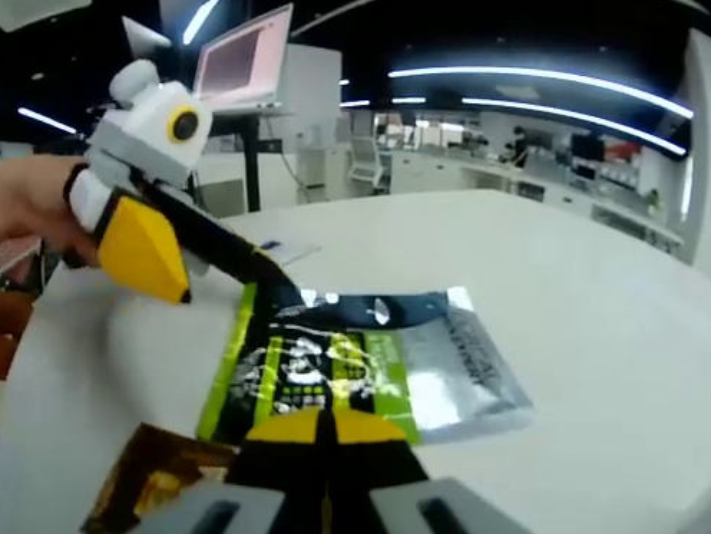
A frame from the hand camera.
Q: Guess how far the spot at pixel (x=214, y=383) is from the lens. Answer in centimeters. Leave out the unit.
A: 13.8
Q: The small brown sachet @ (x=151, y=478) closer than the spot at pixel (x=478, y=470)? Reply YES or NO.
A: YES.
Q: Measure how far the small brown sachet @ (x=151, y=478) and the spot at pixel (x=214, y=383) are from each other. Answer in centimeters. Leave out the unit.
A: 6.4
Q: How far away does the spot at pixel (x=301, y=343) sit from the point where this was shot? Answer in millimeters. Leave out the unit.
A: 169
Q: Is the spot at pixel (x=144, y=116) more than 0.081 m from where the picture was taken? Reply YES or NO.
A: YES.
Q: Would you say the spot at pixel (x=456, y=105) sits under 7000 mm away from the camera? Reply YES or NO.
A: YES.
